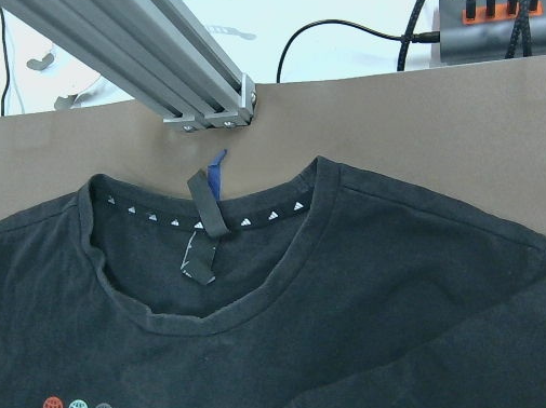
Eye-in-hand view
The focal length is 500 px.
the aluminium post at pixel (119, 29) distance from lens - 23.8 cm
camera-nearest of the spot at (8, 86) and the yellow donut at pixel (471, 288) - not in this picture
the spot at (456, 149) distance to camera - 32.5 cm
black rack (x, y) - no black rack in view
